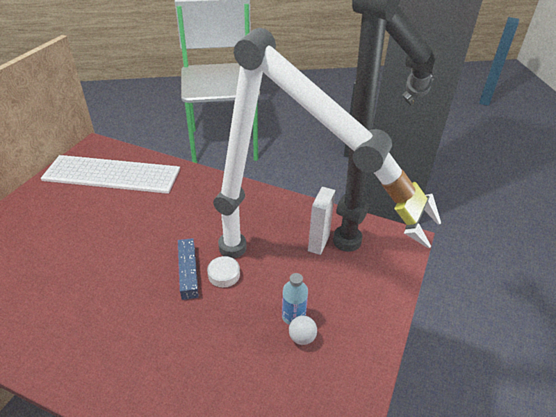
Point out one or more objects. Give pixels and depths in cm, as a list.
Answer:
- can (223, 272): 124.0 cm
- ball (302, 330): 108.2 cm
- box (321, 220): 125.2 cm

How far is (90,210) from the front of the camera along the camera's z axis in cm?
145.6

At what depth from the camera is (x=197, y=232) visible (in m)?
1.396

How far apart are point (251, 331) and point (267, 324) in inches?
1.67

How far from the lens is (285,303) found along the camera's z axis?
1.120 metres

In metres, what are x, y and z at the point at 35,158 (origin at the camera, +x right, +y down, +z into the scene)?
(-0.809, -0.168, 1.565)

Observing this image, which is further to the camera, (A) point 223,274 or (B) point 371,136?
(A) point 223,274

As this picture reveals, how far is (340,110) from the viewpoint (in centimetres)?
89.7

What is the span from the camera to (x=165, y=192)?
59.88 inches

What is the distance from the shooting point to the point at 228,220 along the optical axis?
1242 millimetres

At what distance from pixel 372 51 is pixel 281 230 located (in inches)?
25.19

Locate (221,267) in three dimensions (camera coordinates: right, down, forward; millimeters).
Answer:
(-151, 159, 1250)

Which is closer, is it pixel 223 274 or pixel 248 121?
pixel 248 121

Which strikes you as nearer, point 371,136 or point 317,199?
point 371,136

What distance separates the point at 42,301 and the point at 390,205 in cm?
178.7

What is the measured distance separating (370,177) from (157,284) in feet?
4.854

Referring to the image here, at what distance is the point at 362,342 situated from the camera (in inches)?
44.54

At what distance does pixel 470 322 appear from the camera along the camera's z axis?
2.080 m
